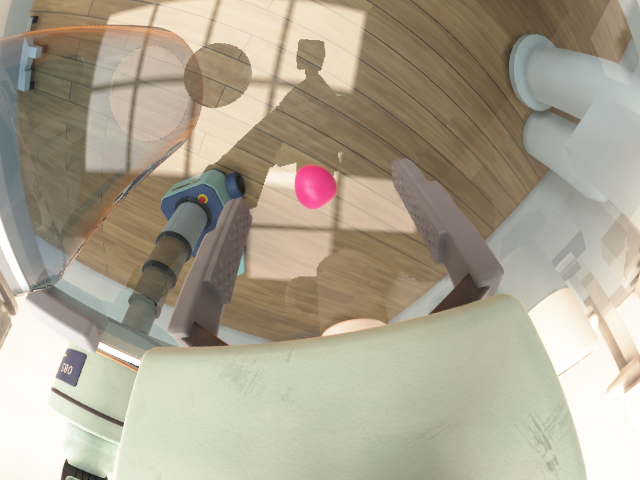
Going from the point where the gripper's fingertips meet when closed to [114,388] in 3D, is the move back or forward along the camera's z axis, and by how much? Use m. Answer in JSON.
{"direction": "forward", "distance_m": 0.229}

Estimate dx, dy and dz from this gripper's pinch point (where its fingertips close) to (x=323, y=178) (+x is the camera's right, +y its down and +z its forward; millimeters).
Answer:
(3, -3, -15)

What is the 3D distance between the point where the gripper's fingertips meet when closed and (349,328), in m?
0.14

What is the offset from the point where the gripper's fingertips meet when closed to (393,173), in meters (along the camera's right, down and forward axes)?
(0.039, -0.007, -0.009)

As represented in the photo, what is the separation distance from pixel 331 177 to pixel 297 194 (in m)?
0.02

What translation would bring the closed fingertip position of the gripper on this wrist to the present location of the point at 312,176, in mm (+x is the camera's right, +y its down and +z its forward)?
(-2, -3, -16)

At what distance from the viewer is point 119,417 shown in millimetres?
329

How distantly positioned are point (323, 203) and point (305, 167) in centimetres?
2.0

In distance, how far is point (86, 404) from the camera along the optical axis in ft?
0.95

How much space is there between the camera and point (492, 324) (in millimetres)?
35

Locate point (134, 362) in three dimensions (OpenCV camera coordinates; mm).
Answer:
(-323, 213, 322)

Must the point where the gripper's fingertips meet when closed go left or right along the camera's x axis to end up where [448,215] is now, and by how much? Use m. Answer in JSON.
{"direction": "right", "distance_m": 0.045}

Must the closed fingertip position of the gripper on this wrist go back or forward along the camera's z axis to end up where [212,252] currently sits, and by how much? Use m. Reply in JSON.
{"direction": "back", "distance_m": 0.034}

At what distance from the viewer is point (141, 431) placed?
0.103 ft

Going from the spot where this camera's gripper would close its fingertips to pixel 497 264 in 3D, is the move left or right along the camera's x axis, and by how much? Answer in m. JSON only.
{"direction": "right", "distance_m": 0.052}

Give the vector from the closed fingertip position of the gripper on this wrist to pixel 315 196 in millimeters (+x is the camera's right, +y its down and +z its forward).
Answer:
(-1, 6, -15)

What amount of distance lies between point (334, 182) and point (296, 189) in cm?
1.9

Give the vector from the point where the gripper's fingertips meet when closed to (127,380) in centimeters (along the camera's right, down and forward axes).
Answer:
(-44.0, 34.9, 26.7)

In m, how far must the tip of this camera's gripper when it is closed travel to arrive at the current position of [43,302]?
0.41

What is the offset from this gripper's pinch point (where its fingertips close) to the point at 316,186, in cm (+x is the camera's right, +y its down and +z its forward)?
(0.0, 0.2, -1.7)
